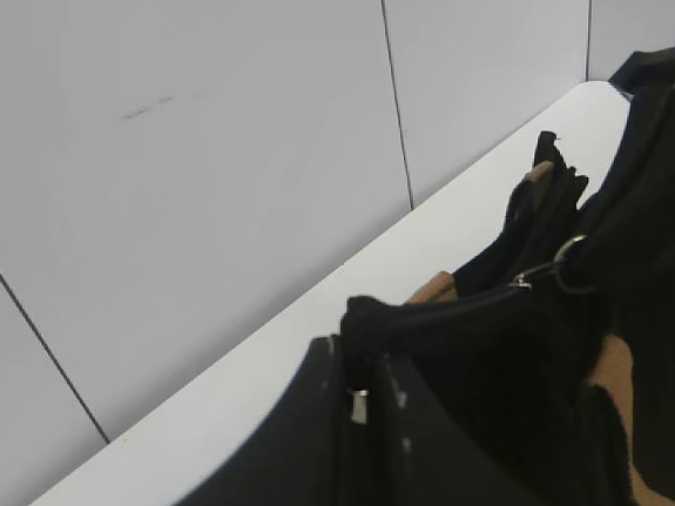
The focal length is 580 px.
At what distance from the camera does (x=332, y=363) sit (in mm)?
104

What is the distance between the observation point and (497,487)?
7.0cm

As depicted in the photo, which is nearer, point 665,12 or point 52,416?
point 52,416

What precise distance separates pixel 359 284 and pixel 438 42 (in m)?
0.264

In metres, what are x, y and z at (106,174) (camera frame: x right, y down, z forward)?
(-0.156, -0.053, 0.392)

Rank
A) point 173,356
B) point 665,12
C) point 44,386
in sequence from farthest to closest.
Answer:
1. point 665,12
2. point 173,356
3. point 44,386

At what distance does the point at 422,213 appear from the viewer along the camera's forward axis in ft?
2.056

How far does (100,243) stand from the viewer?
40.5cm

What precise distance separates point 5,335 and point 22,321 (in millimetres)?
13

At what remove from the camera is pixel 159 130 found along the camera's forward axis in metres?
0.408

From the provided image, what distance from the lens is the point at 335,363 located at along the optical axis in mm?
104

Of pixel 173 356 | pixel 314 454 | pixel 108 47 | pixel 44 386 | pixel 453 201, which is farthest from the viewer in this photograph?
pixel 453 201

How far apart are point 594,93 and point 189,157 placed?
0.612m

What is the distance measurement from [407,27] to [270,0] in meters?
0.166

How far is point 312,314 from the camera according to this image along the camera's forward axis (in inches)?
20.56

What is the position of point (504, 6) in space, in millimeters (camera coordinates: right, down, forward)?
(189, -280, 646)

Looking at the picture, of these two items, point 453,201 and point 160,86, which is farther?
point 453,201

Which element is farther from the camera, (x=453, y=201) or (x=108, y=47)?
(x=453, y=201)

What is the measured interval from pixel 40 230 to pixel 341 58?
0.282 metres

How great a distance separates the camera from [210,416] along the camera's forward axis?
0.449 m

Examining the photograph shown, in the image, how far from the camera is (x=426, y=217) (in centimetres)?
61.9

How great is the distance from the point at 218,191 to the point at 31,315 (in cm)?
15.7

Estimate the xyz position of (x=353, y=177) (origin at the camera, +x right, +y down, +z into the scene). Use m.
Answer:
(0.016, -0.074, 0.563)
